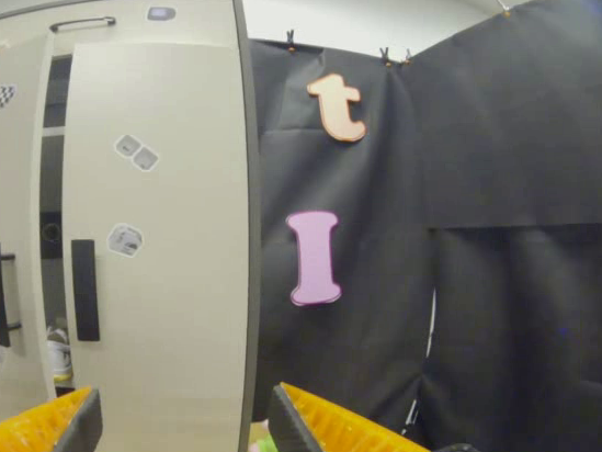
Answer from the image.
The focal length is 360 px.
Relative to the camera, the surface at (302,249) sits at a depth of 43 inches.
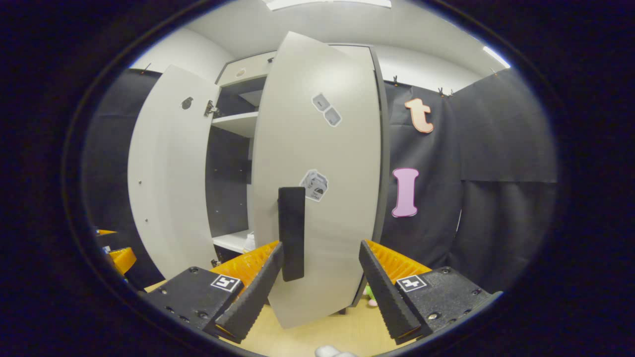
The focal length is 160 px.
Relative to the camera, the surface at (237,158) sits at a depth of 23 inches.
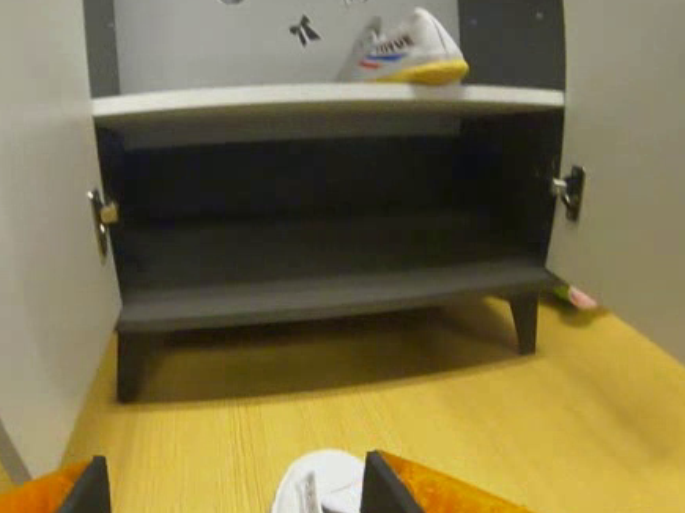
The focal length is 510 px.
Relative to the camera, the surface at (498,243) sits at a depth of 22 inches.
